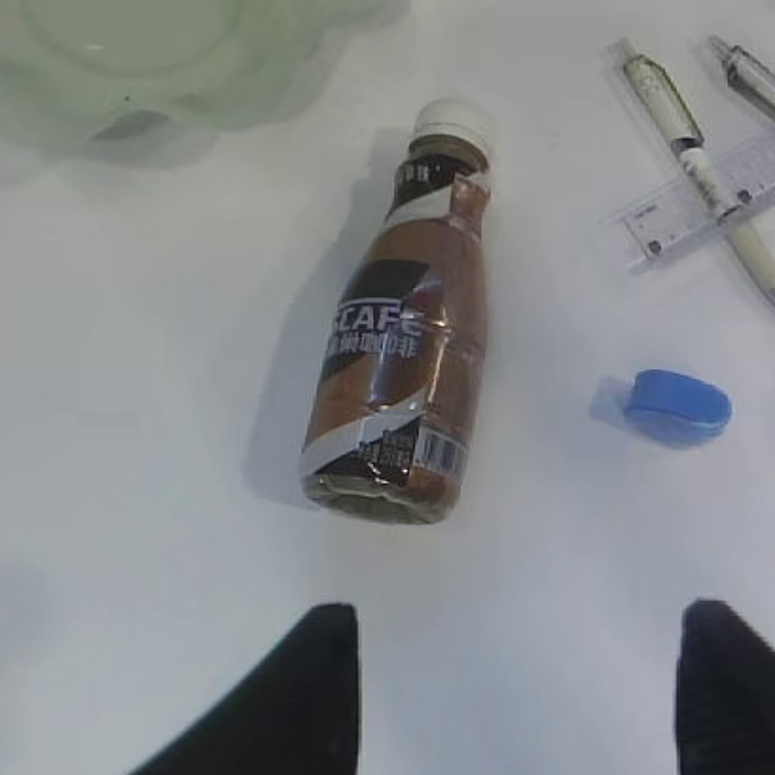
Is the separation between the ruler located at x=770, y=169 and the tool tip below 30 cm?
No
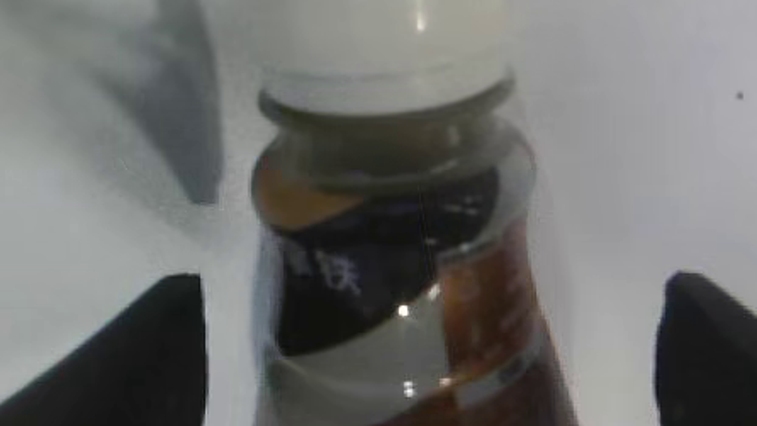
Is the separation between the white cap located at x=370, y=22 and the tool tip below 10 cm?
Yes
